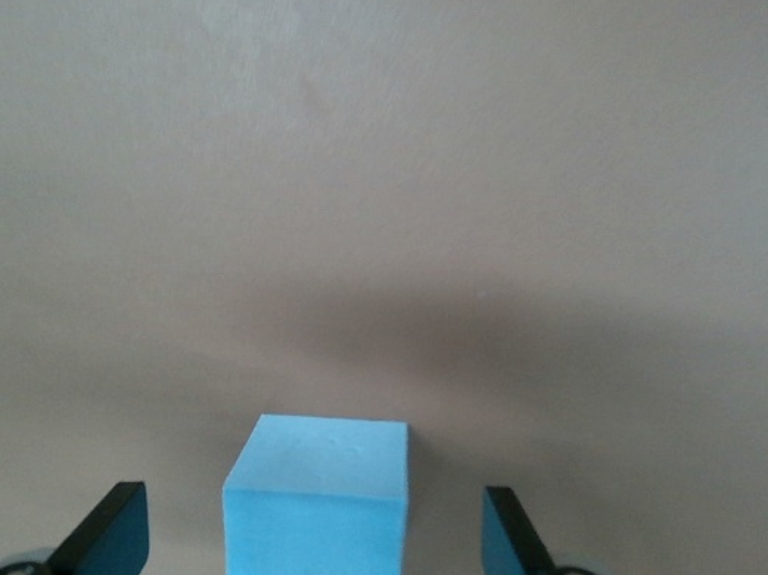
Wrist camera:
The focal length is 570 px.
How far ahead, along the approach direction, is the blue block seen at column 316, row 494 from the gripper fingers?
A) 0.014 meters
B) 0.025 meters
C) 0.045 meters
A) 0.014 meters
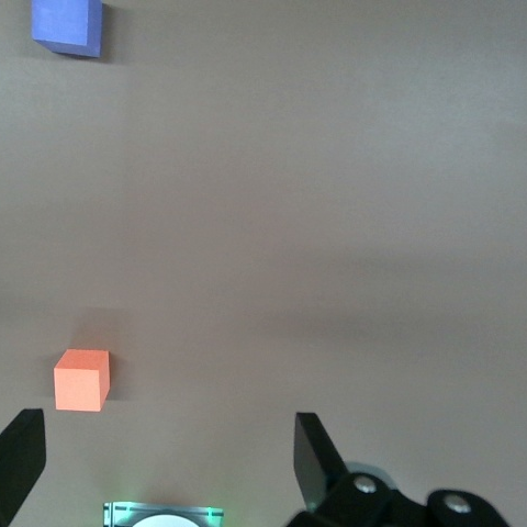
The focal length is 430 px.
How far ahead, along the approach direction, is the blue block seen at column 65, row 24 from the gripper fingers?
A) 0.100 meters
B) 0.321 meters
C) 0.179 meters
B) 0.321 meters
